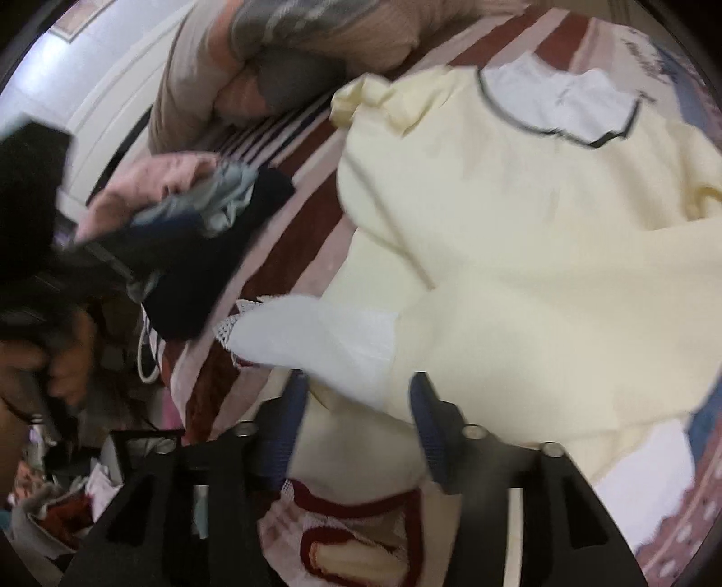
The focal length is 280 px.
From the camera's point of view, how much farther is pixel (x=221, y=163) than the garment at (x=519, y=235)?
4.7 inches
Work out how far the garment at (x=519, y=235) is from pixel (x=378, y=69).
17.0 inches
distance from camera to pixel (x=170, y=112)?
16.2 inches
Judge whether pixel (x=411, y=127) lies more than 20 inches away from the camera.
No
